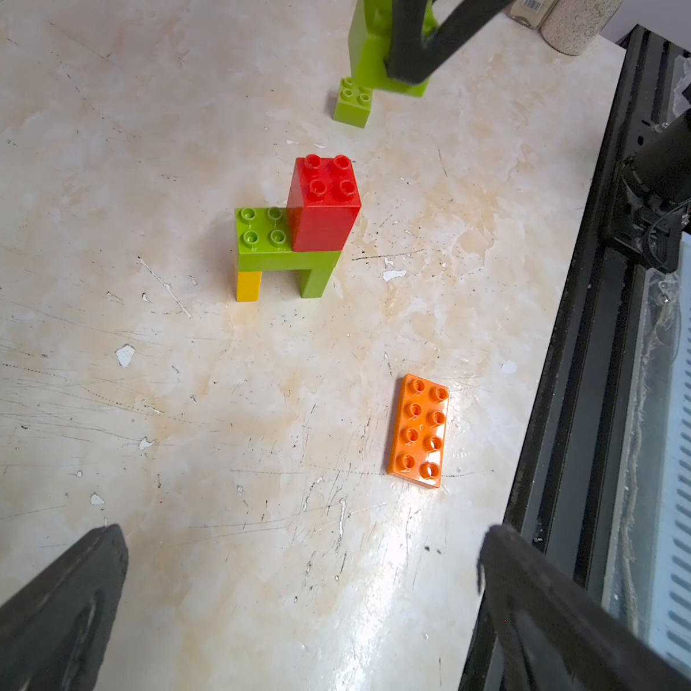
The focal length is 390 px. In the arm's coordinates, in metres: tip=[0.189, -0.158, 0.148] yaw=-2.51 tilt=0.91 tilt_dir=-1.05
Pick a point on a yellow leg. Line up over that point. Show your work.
Yellow leg: pixel (247, 277)
Spot straight below the gripper: (262, 535)
Gap right in the image ≈ -0.016 m
Gap up in the image ≈ 0.143 m
Image right, in the arm's axes = (cos(yaw), sin(yaw)) = (cos(-2.51), sin(-2.51)) = (-0.807, -0.590)
Image up, in the arm's axes = (-sin(yaw), cos(yaw)) = (0.590, -0.807)
Move = gap right × image right + gap up × image up = -0.016 × (-0.807, -0.590) + 0.143 × (0.590, -0.807) = (0.097, -0.106) m
Target = tip + move = (0.189, -0.158) + (0.097, -0.106) = (0.286, -0.264) m
Distance to move = √(0.097² + (-0.106)²) = 0.144 m
Lined up already (within 0.02 m)? 0.144 ≥ 0.02, so no
